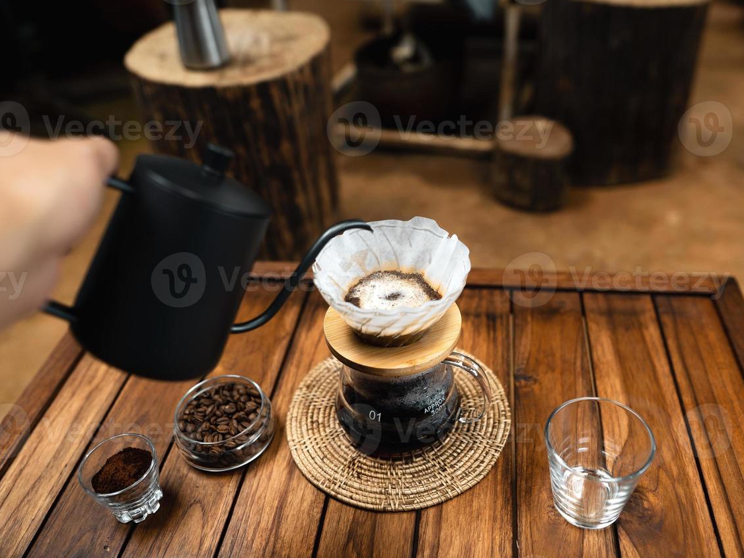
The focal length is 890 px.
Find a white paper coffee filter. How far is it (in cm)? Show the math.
Position in the image: (396, 256)
Edge pixels: (316, 283), (470, 262)
Span in pixels = sqrt((470 - 316)**2 + (283 - 262)**2) = 155 px
Physical span ~ 12.6 cm
Distance from the camera = focal length * physical span / span in pixels = 890 * 12.6 / 155 = 72.3 cm
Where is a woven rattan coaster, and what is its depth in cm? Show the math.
Position in the image: (394, 471)
Edge pixels: (289, 443), (499, 453)
Span in pixels = sqrt((499 - 289)**2 + (453 - 443)**2) = 210 px
Physical span ~ 17.6 cm
Distance from the camera = focal length * physical span / span in pixels = 890 * 17.6 / 210 = 74.6 cm
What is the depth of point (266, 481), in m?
0.737
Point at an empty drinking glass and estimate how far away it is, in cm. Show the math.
Position in the image: (596, 459)
Edge pixels: (587, 527), (604, 397)
Span in pixels = sqrt((604 - 587)**2 + (527 - 397)**2) = 131 px
Physical span ~ 10.6 cm
Distance from the camera = focal length * physical span / span in pixels = 890 * 10.6 / 131 = 72.0 cm
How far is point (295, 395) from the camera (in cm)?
80.8
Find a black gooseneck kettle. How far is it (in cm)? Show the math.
Position in the image: (174, 268)
Edge pixels: (104, 361), (232, 157)
Span in pixels = sqrt((232 - 104)**2 + (361 - 157)**2) = 241 px
Physical span ~ 15.1 cm
Distance from the camera = focal length * physical span / span in pixels = 890 * 15.1 / 241 = 55.8 cm
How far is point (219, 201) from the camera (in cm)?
53.7
